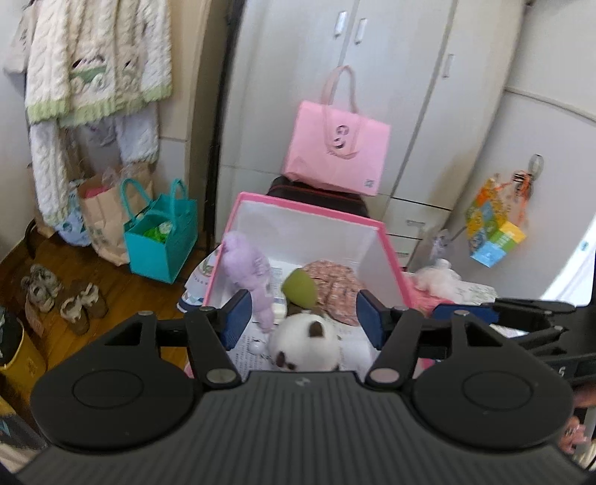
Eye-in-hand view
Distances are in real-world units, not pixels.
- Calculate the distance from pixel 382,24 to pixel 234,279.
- 927 millimetres or so.
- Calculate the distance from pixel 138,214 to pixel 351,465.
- 1073 millimetres or so.
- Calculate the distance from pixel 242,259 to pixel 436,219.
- 1170 millimetres or so.
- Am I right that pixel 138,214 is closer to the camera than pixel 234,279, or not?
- no
